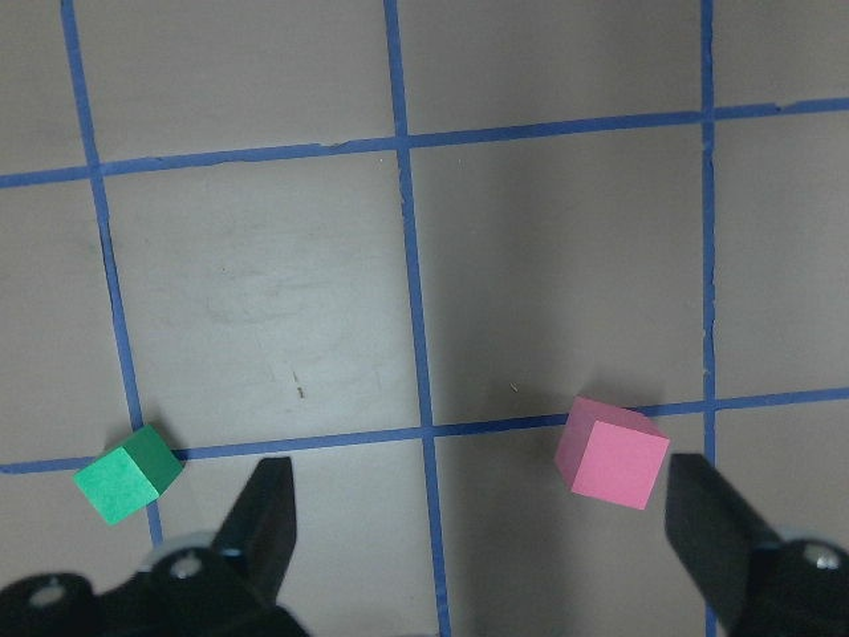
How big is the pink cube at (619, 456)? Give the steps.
Physical size ≈ 7.8 cm
Opposite edges: (561, 439), (659, 468)
Size in the image = √((659 - 561)² + (468 - 439)²) = 102 px
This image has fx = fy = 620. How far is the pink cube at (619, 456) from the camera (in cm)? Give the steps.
Depth = focal length × physical size / size in the image = 620 × 7.8 / 102 = 47.4 cm
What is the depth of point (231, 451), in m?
0.521
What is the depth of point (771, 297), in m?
0.501
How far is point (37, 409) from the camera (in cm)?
51.3
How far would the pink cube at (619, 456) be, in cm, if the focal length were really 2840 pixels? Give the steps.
Depth = focal length × physical size / size in the image = 2840 × 7.8 / 102 = 217.2 cm
